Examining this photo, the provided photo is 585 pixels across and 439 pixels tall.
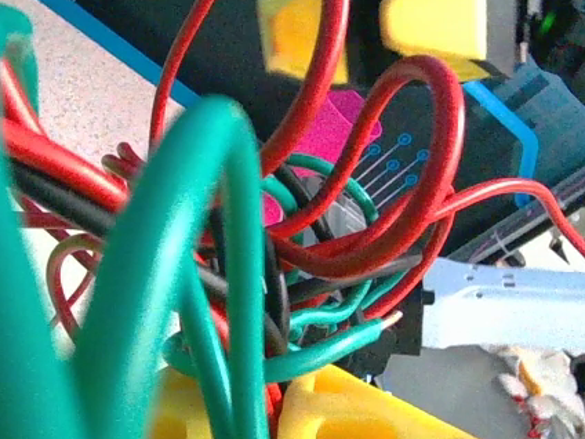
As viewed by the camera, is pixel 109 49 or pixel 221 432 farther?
pixel 109 49

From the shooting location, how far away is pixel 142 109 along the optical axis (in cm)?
59.7

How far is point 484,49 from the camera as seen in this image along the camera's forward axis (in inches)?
7.46

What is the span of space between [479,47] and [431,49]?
1.6 centimetres

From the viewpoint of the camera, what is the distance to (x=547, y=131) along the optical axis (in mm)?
712

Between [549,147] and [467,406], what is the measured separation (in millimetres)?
350

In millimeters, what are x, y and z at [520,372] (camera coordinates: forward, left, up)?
(819, -331, -221)

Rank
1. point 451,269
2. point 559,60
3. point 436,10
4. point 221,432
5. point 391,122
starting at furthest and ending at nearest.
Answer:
point 391,122, point 451,269, point 559,60, point 436,10, point 221,432

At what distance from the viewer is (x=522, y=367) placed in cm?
82.1

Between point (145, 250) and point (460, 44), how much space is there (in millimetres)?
179

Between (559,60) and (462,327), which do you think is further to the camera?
(462,327)

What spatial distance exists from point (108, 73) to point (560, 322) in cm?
50.9

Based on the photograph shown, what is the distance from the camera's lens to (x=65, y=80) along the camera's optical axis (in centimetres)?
53.7

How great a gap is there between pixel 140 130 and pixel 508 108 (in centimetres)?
45.9

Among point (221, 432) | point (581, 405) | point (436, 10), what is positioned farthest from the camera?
point (581, 405)

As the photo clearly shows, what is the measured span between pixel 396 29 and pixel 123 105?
456mm

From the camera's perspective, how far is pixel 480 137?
726mm

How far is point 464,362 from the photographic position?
2.476ft

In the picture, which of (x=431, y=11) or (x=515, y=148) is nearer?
(x=431, y=11)

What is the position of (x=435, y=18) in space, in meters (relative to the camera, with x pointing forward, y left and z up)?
(0.185, -0.049, 0.069)

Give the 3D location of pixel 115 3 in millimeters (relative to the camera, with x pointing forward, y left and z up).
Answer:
(643, 222, 270)

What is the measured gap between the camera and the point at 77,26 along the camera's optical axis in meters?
0.61

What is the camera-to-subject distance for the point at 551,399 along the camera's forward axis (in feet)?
2.70
